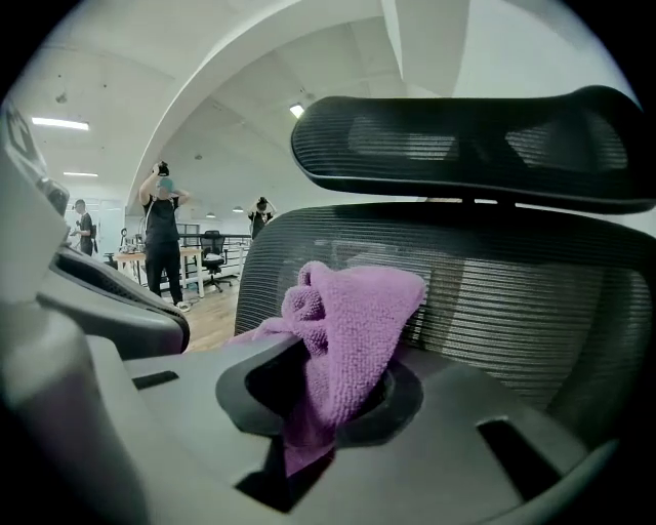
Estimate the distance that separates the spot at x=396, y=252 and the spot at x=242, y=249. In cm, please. 374.0 centimeters.
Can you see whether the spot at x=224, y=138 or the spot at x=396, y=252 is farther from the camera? The spot at x=224, y=138.
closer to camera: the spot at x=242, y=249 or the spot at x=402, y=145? The spot at x=402, y=145.
